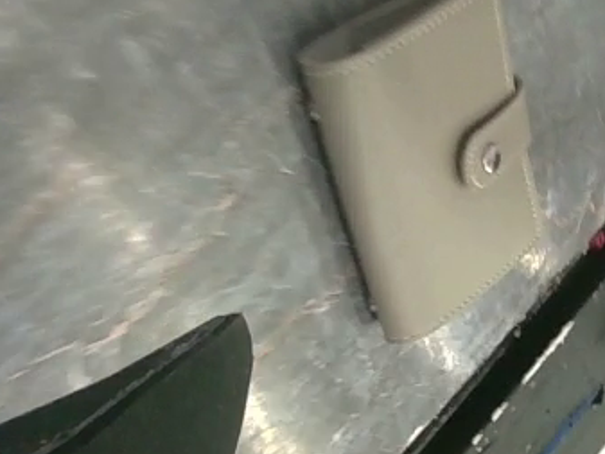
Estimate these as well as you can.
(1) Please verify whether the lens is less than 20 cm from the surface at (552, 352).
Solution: No
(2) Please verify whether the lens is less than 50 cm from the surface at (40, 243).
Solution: Yes
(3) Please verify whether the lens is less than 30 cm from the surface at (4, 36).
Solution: Yes
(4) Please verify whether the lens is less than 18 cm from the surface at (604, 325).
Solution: No
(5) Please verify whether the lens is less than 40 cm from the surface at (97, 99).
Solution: Yes
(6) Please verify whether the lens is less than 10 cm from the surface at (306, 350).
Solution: No
